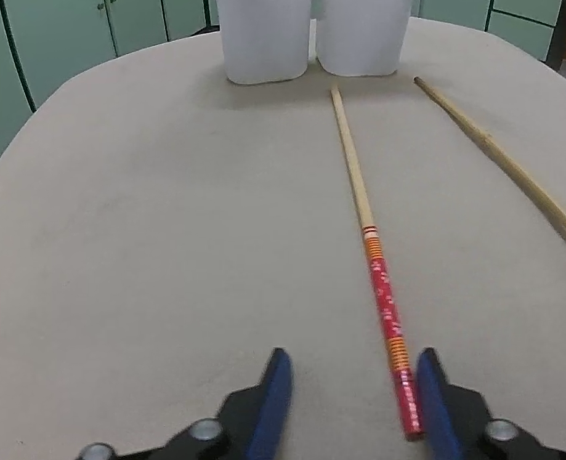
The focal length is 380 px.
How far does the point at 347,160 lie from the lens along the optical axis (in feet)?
0.639

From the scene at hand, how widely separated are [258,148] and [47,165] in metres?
0.168

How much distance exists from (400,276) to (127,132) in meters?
0.212

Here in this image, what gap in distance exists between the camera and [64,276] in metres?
0.163

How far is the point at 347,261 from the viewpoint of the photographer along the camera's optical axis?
15.0cm

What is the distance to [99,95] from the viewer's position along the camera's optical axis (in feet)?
1.037

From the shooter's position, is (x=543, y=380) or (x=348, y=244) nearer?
(x=543, y=380)

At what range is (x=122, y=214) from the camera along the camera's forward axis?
0.188 meters

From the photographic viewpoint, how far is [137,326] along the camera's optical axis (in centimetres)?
13.9

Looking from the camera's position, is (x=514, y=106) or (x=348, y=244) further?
(x=514, y=106)

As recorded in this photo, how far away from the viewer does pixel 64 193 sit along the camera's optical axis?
21.3 cm

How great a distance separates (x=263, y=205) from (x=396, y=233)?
63mm

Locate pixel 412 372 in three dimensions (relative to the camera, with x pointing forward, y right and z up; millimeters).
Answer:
(112, 41, -46)

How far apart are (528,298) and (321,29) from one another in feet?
0.771

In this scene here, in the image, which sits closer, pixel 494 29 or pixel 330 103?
pixel 330 103

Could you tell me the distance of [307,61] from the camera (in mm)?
282

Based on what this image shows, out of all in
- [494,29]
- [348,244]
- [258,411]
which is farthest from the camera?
[494,29]

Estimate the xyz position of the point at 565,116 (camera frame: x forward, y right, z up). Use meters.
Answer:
(0.234, 0.221, 0.101)

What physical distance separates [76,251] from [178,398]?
101 millimetres

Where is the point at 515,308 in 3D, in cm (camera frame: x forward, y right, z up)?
(12.5, 8.9, -2.9)

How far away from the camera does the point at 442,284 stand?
137 mm

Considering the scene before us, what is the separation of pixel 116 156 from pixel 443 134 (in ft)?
0.681

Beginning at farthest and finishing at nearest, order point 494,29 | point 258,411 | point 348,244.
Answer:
point 494,29 → point 348,244 → point 258,411
